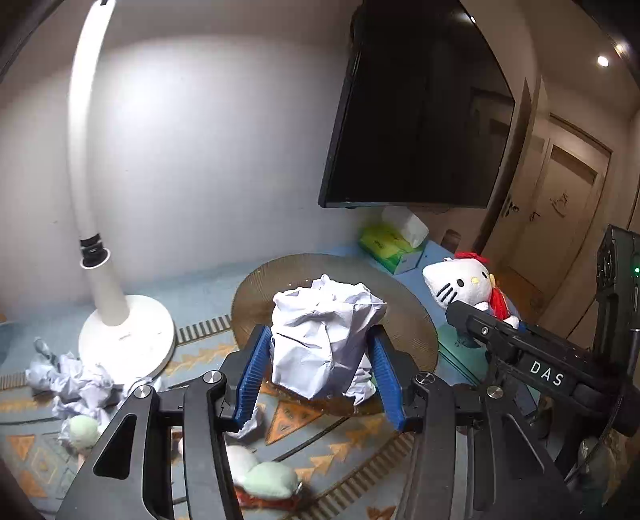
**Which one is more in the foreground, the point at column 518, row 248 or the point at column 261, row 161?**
The point at column 261, row 161.

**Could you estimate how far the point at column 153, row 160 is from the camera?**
About 254 millimetres.

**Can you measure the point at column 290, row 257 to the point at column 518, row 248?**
About 3203 millimetres.

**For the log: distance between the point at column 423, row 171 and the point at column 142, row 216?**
About 516 millimetres.

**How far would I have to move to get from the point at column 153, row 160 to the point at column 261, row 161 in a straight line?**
About 170 millimetres.

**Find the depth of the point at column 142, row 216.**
About 285 millimetres.

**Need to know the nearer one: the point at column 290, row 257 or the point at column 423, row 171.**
The point at column 290, row 257.

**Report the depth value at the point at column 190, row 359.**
About 272 millimetres.

